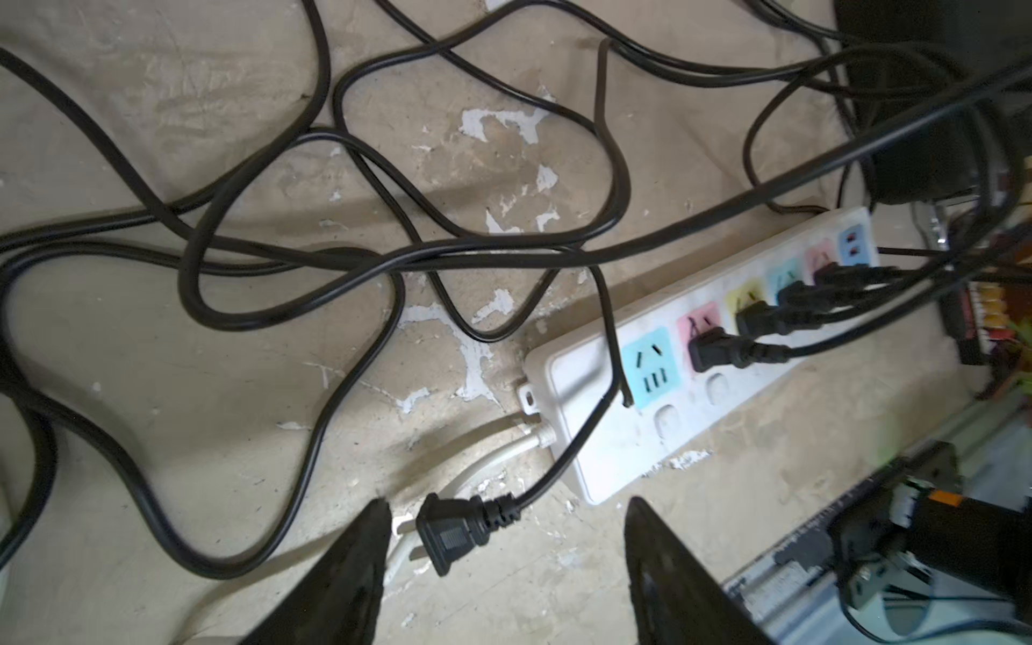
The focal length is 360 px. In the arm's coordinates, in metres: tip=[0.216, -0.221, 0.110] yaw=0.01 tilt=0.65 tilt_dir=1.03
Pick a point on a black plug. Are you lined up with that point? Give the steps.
Black plug: pixel (457, 525)
Going straight down, the gripper lands at: (441, 434)
Error right in the picture ≈ -0.001 m
Error up in the picture ≈ -0.025 m
Picture right, in the arm's axes = (cos(yaw), sin(yaw)) = (cos(0.01), sin(0.01)) = (1.000, 0.010)
Picture up, in the arm's axes = (-sin(yaw), cos(yaw)) = (-0.010, 1.000)
Move = error right * picture right + error up * picture up = -0.001 * (1.000, 0.010) + (-0.025) * (-0.010, 1.000) = (-0.001, -0.025) m
Target = tip + move = (0.216, -0.221) + (-0.001, -0.025) = (0.215, -0.246) m
Length of the move = sqrt((-0.001)^2 + (-0.025)^2) = 0.025 m
Lined up (within 0.02 m)? 0.025 >= 0.02, so no
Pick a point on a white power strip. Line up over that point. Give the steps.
White power strip: pixel (682, 401)
Going straight down, the gripper lands at: (441, 434)
Error right in the picture ≈ 0.132 m
Error up in the picture ≈ 0.013 m
Picture right, in the arm's axes = (cos(yaw), sin(yaw)) = (cos(0.01), sin(0.01)) = (1.000, 0.010)
Picture up, in the arm's axes = (-sin(yaw), cos(yaw)) = (-0.010, 1.000)
Move = error right * picture right + error up * picture up = 0.132 * (1.000, 0.010) + 0.013 * (-0.010, 1.000) = (0.132, 0.014) m
Target = tip + move = (0.216, -0.221) + (0.132, 0.014) = (0.348, -0.207) m
Length of the move = sqrt(0.132^2 + 0.014^2) = 0.133 m
Lined up to begin with (within 0.02 m)? 0.133 >= 0.02, so no
